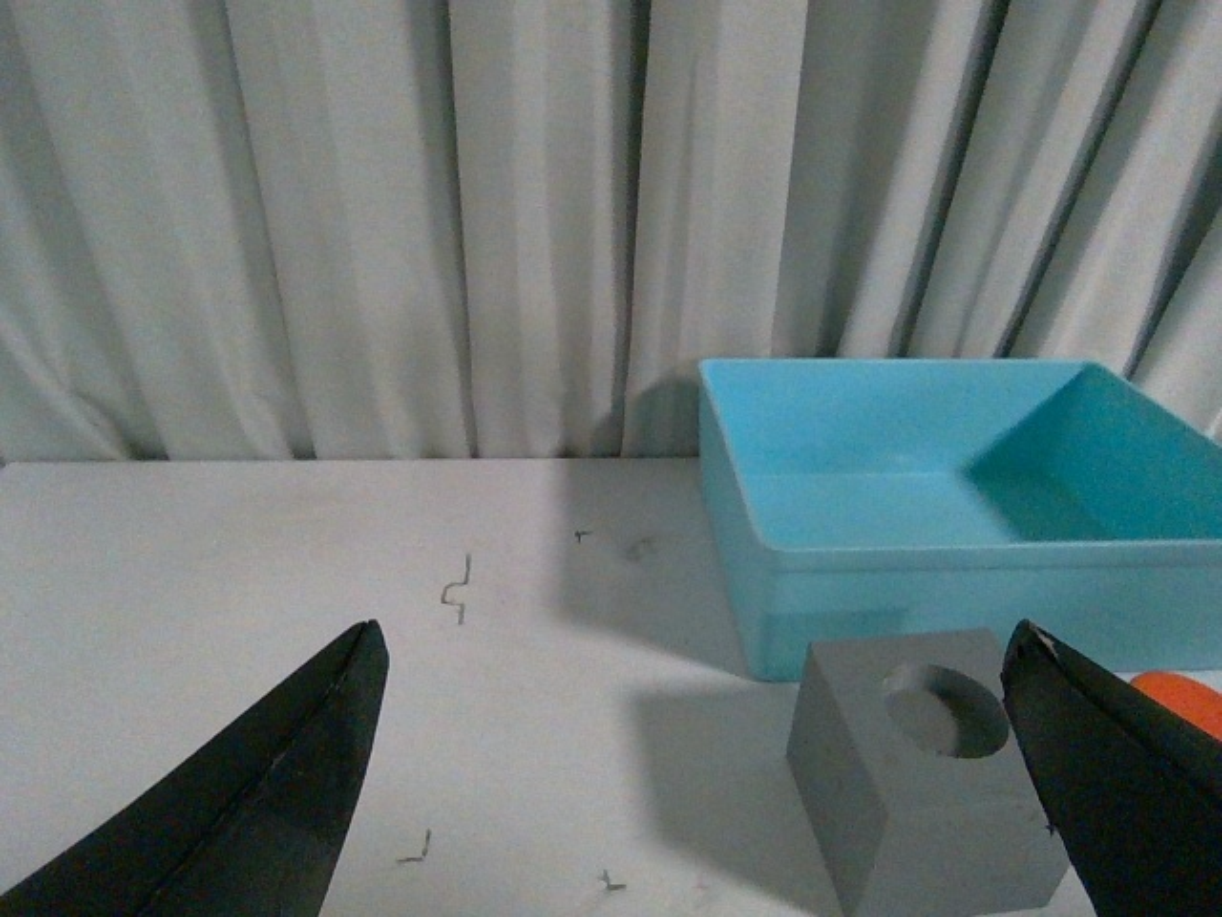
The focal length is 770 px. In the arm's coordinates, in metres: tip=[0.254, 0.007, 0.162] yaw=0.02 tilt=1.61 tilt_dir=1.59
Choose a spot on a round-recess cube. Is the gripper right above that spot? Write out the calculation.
Round-recess cube: at (930, 784)
Going straight down, the gripper lands: below the image
Gap right in the image: about 0.116 m
Gap up in the image: about 0.115 m
Image right, in the arm's axes = (cos(yaw), sin(yaw)) = (cos(0.02), sin(0.02)) = (1.000, 0.020)
Image up, in the arm's axes = (-sin(yaw), cos(yaw)) = (-0.020, 1.000)
Move = gap right * image right + gap up * image up = 0.116 * (1.000, 0.020) + 0.115 * (-0.020, 1.000) = (0.114, 0.117) m
Target = tip + move = (0.254, 0.007) + (0.114, 0.117) = (0.368, 0.124) m
Length of the move = sqrt(0.114^2 + 0.117^2) = 0.163 m
Lined up (within 0.02 m)? 0.163 >= 0.02, so no
